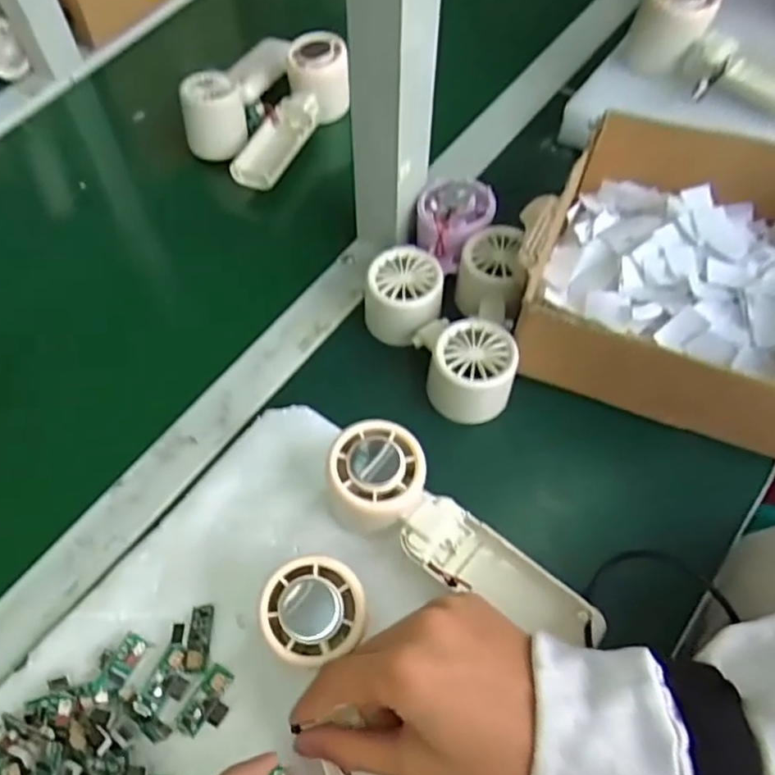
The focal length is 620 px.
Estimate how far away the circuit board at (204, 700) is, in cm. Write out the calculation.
Endpoints: (231, 671), (187, 735)
Physical size ≈ 4.3 cm
Size in pixels = sqrt((231 - 187)^2 + (735 - 671)^2) = 78 px
Depth = focal length * physical size / size in pixels = 620 * 4.3 / 78 = 34.2 cm
